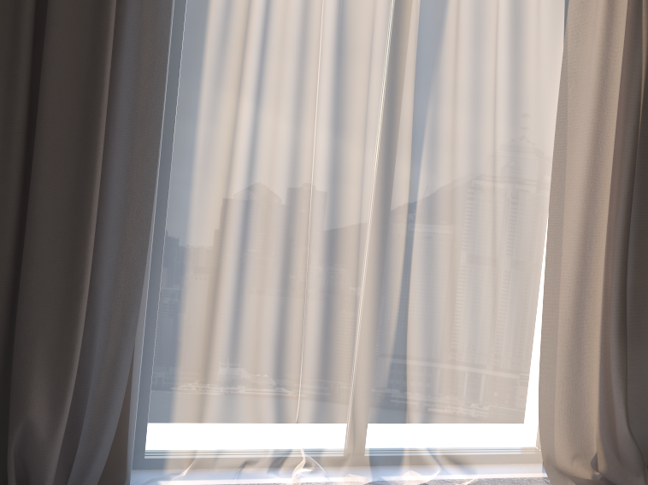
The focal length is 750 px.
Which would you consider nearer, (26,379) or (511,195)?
(26,379)

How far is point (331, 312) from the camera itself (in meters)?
2.73

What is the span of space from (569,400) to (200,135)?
1.74 meters

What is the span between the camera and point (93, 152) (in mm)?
2391

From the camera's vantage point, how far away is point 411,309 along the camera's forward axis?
2.85 meters

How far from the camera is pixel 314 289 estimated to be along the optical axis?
9.12 ft

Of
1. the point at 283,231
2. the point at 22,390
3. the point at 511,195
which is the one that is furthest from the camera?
the point at 511,195

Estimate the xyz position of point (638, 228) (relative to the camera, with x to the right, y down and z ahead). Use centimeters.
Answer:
(125, -5, 289)

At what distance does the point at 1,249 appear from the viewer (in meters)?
2.40

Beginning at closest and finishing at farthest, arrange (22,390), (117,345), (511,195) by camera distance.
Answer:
1. (22,390)
2. (117,345)
3. (511,195)

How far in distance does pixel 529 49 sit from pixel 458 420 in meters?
1.46

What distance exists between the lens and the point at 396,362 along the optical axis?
276 centimetres

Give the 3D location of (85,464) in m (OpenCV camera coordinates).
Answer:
(-0.75, 0.71, 2.53)

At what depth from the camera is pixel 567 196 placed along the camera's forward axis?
2849 mm

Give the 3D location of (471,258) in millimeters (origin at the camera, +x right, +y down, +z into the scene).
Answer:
(563, 61, 2837)

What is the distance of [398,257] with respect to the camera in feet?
8.94

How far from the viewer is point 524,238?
286 cm

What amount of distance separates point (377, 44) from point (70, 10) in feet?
3.34

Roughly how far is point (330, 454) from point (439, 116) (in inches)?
51.1

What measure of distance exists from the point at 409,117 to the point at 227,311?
3.10ft

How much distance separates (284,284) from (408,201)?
0.53m

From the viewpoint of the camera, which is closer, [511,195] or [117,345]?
[117,345]
